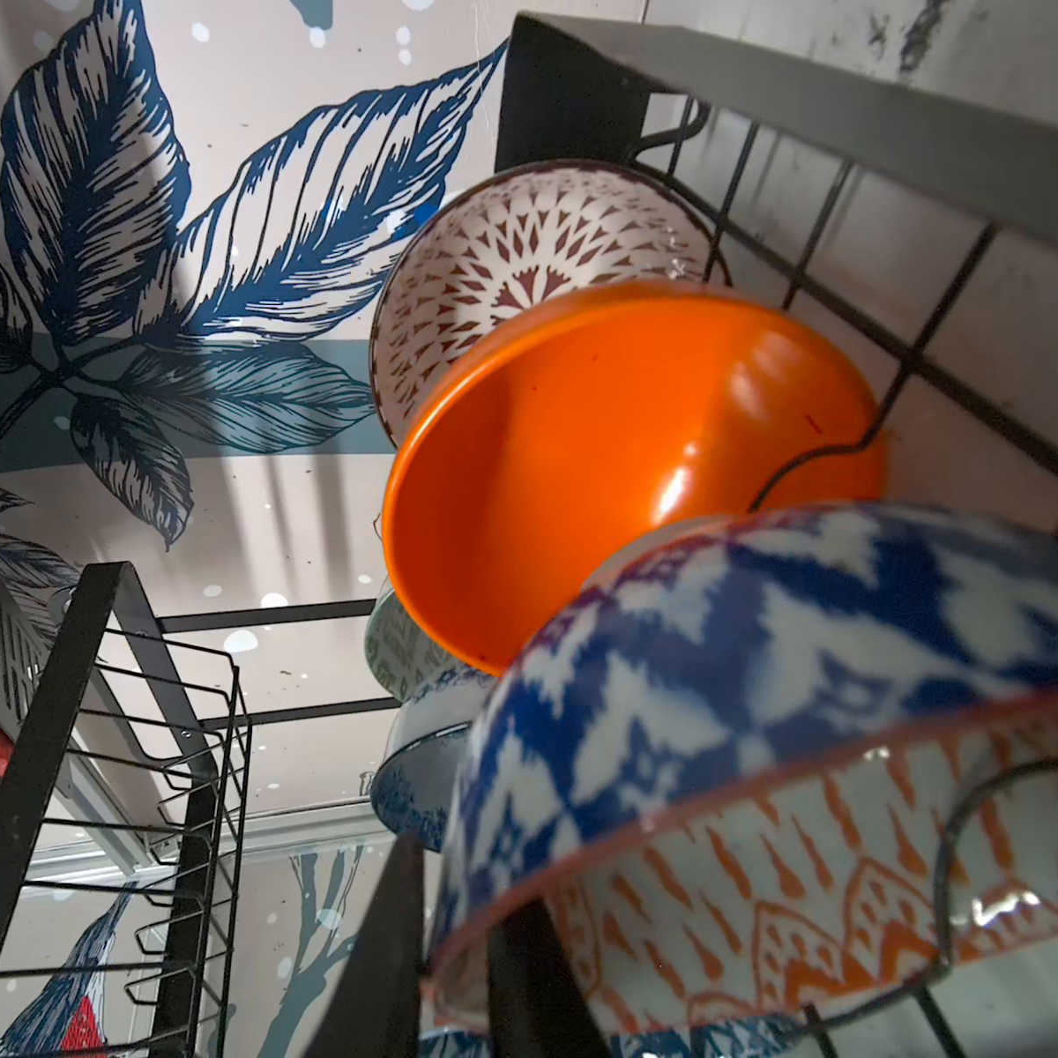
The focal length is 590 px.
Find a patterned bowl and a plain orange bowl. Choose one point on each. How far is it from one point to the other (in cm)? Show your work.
Patterned bowl: pixel (547, 229), depth ≈ 17.3 cm
Plain orange bowl: pixel (624, 413), depth ≈ 14.7 cm
Offset in the image plane ≈ 5.6 cm
Depth offset = 17.3 - 14.7 = 2.6 cm
Distance = √(offset in the image plane² + depth offset²) = √(5.6² + 2.6²) = 6.2 cm
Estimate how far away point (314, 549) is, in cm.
48.4
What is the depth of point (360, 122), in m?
0.29
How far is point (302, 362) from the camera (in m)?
0.38
